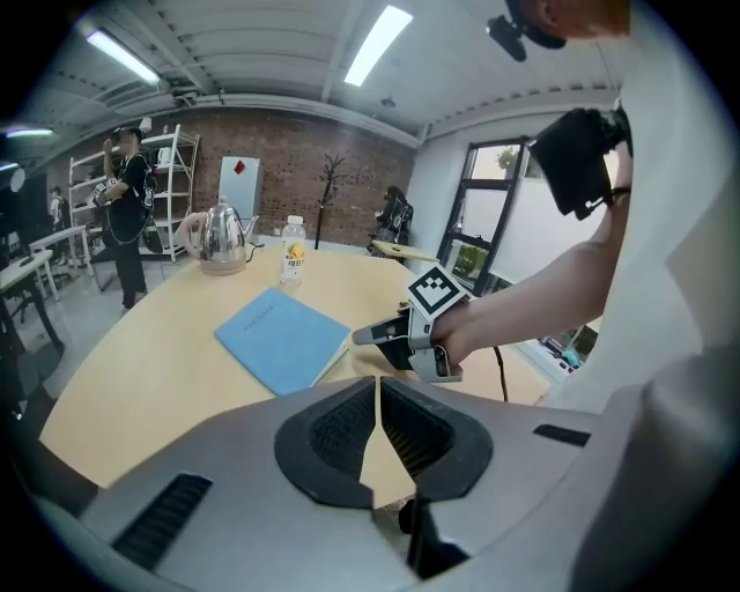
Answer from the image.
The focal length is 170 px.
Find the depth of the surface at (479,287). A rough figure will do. Roughly 209 centimeters.
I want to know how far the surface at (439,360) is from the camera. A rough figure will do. Roughly 22 centimeters.
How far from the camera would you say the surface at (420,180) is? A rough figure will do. Roughly 283 centimeters.
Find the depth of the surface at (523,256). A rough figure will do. Roughly 155 centimeters.
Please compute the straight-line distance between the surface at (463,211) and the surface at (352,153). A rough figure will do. Roughly 213 centimeters.
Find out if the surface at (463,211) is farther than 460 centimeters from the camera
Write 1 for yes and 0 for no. 0
